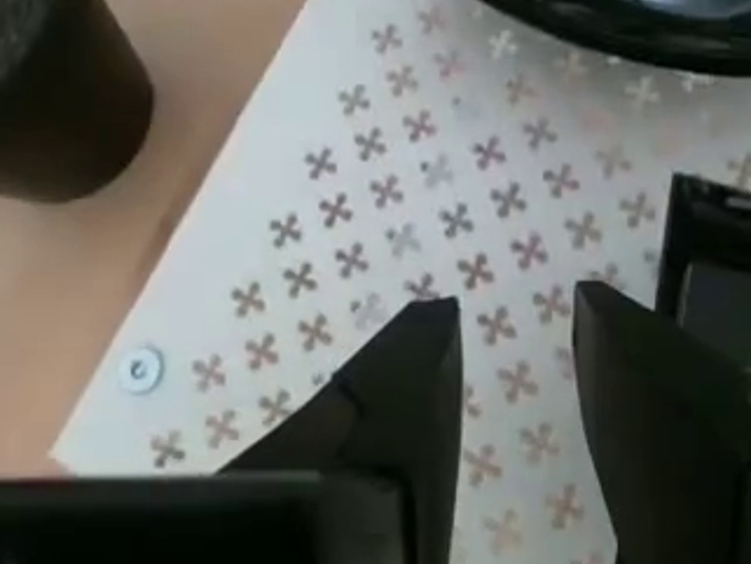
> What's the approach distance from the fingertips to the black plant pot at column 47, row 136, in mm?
Approx. 159 mm.
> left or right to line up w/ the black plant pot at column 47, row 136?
Left.
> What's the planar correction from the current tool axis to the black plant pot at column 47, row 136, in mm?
Left by 149 mm; down by 23 mm.
